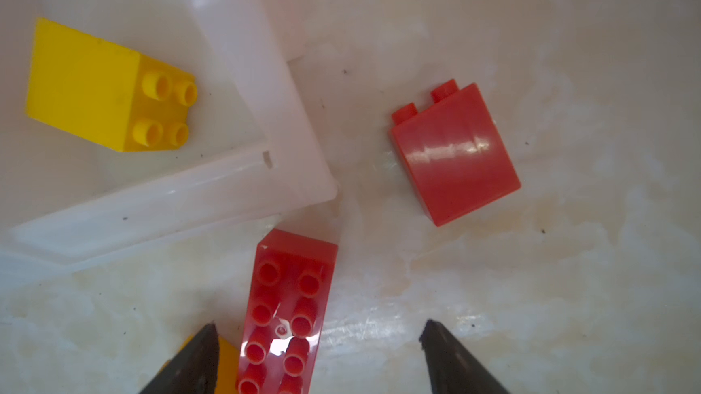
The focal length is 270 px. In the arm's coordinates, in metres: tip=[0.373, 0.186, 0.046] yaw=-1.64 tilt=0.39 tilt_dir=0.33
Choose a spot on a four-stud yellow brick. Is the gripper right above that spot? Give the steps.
Four-stud yellow brick: at (105, 94)
Where the gripper would land: (322, 315)
Gap right in the picture: about -0.069 m
Gap up in the picture: about 0.078 m
Picture right, in the arm's axes = (cos(yaw), sin(yaw)) = (cos(-1.64), sin(-1.64)) = (-0.069, -0.998)
Picture up, in the arm's axes = (-sin(yaw), cos(yaw)) = (0.998, -0.069)
Move = gap right * picture right + gap up * picture up = -0.069 * (-0.069, -0.998) + 0.078 * (0.998, -0.069) = (0.083, 0.063) m
New position = tip + move = (0.373, 0.186) + (0.083, 0.063) = (0.456, 0.249) m
Length of the move = sqrt(0.083^2 + 0.063^2) = 0.104 m
Lined up (within 0.02 m)? 0.104 >= 0.02, so no
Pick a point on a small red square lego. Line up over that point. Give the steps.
Small red square lego: at (447, 142)
Where the gripper would land: (322, 315)
Gap right in the picture: about 0.045 m
Gap up in the picture: about 0.063 m
Picture right, in the arm's axes = (cos(yaw), sin(yaw)) = (cos(-1.64), sin(-1.64)) = (-0.069, -0.998)
Picture up, in the arm's axes = (-sin(yaw), cos(yaw)) = (0.998, -0.069)
Move = gap right * picture right + gap up * picture up = 0.045 * (-0.069, -0.998) + 0.063 * (0.998, -0.069) = (0.060, -0.049) m
New position = tip + move = (0.373, 0.186) + (0.060, -0.049) = (0.433, 0.137) m
Length of the move = sqrt(0.060^2 + (-0.049)^2) = 0.077 m
Already lined up (within 0.02 m)? 0.077 >= 0.02, so no
